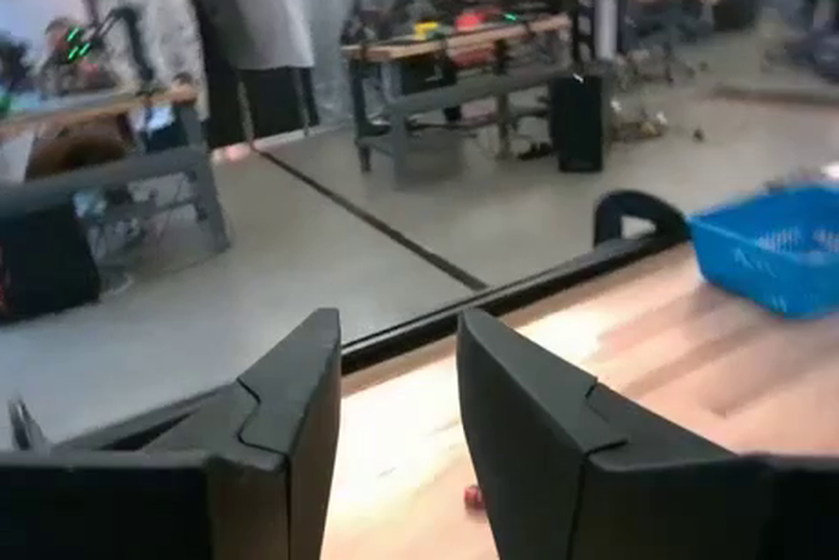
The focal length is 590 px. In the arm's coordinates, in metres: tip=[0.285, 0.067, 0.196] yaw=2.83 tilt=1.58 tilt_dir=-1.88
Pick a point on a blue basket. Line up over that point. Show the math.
Blue basket: pixel (794, 265)
Going straight down, the gripper lands: below the image
Error right in the image ≈ 0.299 m
Error up in the image ≈ 0.300 m
Image right, in the arm's axes = (cos(yaw), sin(yaw)) = (cos(2.83), sin(2.83)) = (-0.952, 0.307)
Image up, in the arm's axes = (-sin(yaw), cos(yaw)) = (-0.307, -0.952)
Move = error right * image right + error up * image up = 0.299 * (-0.952, 0.307) + 0.300 * (-0.307, -0.952) = (-0.377, -0.194) m
Target = tip + move = (0.285, 0.067) + (-0.377, -0.194) = (-0.092, -0.127) m
Distance to move = sqrt((-0.377)^2 + (-0.194)^2) = 0.424 m
Already lined up (within 0.02 m)? 0.424 >= 0.02, so no
